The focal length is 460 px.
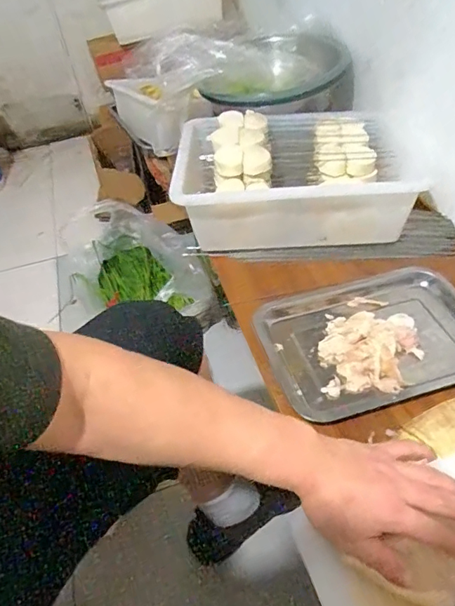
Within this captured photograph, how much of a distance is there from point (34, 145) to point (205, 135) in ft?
3.859

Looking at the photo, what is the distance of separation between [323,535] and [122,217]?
0.993 meters

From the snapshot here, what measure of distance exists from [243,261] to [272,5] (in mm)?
831

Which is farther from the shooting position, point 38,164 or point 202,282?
point 38,164

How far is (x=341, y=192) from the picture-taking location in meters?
0.708

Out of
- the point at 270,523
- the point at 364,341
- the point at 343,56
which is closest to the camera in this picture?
the point at 364,341

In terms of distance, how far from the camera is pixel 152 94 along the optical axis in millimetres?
1049

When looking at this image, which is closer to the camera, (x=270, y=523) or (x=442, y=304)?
(x=442, y=304)

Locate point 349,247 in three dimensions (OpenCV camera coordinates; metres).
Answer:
(0.206, -0.094, 0.774)

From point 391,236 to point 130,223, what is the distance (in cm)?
70.4

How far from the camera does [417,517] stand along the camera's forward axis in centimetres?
38.3

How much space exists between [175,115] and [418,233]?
0.584 metres

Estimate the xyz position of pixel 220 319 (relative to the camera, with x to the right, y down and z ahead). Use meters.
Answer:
(-0.017, 0.039, 1.086)

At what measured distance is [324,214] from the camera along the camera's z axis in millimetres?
733

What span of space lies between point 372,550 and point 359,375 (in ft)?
0.842

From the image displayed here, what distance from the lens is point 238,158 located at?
747 millimetres

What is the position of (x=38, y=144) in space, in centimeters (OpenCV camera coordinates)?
(-71.8, -60.1, 173.8)

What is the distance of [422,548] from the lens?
1.243ft

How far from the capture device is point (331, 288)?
72.4cm

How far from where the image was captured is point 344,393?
595 millimetres

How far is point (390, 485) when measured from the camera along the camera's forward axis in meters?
0.399

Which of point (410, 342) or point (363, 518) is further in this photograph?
point (410, 342)

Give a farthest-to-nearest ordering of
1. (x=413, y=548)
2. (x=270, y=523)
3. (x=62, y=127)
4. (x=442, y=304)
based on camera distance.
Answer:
(x=62, y=127), (x=270, y=523), (x=442, y=304), (x=413, y=548)
